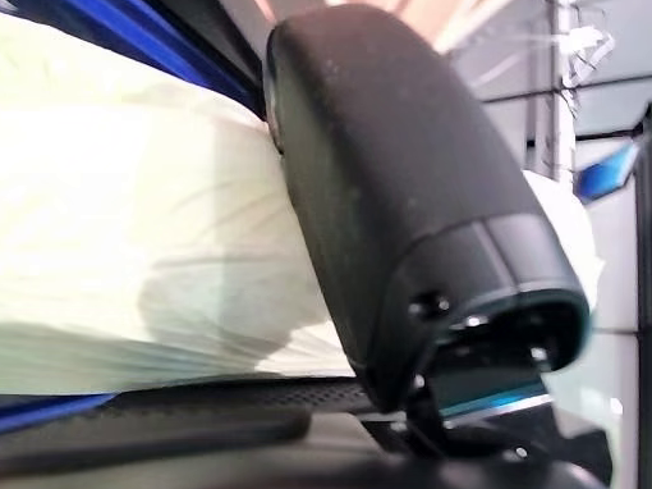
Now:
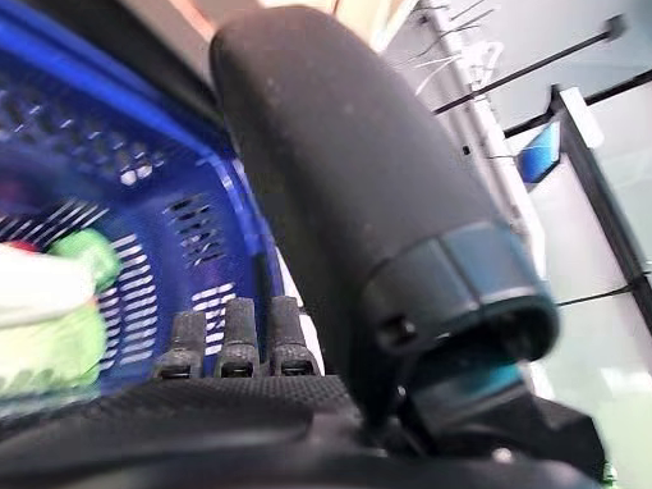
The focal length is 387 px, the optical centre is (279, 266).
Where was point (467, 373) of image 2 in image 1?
on the gripper
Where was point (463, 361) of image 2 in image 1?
on the gripper
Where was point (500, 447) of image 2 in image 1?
on the gripper
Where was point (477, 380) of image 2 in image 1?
on the gripper
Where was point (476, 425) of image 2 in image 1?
on the gripper
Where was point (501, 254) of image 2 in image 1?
on the gripper
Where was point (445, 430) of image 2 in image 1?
on the gripper
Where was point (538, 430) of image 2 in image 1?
on the gripper
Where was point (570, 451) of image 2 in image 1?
on the gripper
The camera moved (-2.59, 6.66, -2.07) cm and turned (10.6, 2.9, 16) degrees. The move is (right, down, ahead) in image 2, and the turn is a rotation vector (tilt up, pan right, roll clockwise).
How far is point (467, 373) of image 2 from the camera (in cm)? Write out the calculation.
Match in image 1: it moves with the camera, so can't triangulate
Depth by eye ≈ 5.9 cm
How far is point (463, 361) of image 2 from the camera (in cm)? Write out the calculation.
Match in image 1: it moves with the camera, so can't triangulate
Depth by eye ≈ 6.0 cm
